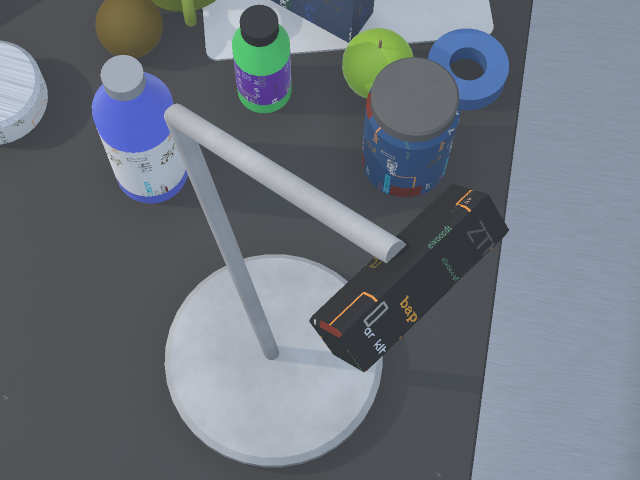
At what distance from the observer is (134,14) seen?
0.955 m

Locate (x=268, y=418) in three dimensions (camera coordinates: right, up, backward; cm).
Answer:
(-3.9, -13.5, -87.2)

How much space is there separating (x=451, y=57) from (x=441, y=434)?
0.323 metres

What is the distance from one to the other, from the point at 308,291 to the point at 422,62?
0.651 feet

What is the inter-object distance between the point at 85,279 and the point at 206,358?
125 millimetres

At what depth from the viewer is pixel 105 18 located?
95.9 centimetres

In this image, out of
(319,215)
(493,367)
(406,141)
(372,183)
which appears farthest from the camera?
(493,367)

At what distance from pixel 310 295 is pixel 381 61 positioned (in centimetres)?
20.1

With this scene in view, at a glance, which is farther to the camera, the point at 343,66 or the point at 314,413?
the point at 343,66

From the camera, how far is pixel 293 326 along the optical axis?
898 millimetres

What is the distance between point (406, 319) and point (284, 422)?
0.408 m

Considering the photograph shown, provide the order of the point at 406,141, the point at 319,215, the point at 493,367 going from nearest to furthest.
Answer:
1. the point at 319,215
2. the point at 406,141
3. the point at 493,367

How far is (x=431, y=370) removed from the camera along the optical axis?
0.905 meters

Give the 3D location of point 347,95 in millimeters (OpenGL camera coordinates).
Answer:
(24, 124, -991)

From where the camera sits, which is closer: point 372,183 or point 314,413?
point 314,413

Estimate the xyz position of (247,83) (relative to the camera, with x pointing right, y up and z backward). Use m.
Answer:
(-0.059, 0.128, -0.942)

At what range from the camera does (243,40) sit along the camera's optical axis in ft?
2.962

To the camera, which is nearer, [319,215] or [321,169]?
[319,215]

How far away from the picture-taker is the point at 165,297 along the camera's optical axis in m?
0.925

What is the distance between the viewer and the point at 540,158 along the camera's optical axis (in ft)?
5.604

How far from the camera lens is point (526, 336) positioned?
1610 mm

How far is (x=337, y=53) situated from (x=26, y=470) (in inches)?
17.06

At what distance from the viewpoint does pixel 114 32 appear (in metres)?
0.957
